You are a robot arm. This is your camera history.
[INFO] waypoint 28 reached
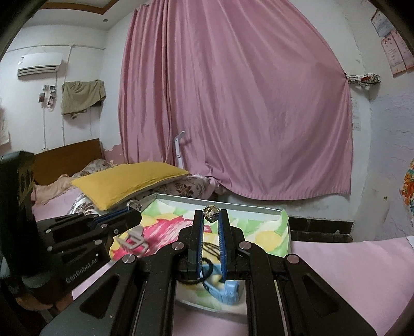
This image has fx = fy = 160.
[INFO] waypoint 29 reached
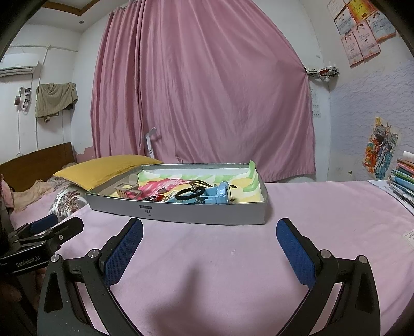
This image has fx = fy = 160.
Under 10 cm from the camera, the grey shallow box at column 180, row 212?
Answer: No
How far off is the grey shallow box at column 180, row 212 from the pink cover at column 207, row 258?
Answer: Roughly 8.3 cm in a straight line.
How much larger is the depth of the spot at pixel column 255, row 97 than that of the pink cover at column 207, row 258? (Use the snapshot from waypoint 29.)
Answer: My estimate is 102.2 cm.
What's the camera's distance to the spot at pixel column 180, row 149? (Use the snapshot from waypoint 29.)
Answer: I'd estimate 150.3 cm.
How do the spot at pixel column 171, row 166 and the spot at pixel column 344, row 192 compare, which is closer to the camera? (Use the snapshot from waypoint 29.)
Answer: The spot at pixel column 344, row 192 is in front.
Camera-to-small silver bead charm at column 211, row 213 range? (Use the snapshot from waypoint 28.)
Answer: Estimated at 12.6 cm.
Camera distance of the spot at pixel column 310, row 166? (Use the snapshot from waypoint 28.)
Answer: Around 107.7 cm.
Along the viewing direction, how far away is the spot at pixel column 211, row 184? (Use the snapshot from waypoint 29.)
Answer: Estimated at 38.1 cm.
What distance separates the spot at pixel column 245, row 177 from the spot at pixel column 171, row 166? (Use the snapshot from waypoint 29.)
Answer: The distance is about 22.7 cm.
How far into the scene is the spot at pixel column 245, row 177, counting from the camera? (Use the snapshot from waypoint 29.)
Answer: The depth is 40.8 cm.
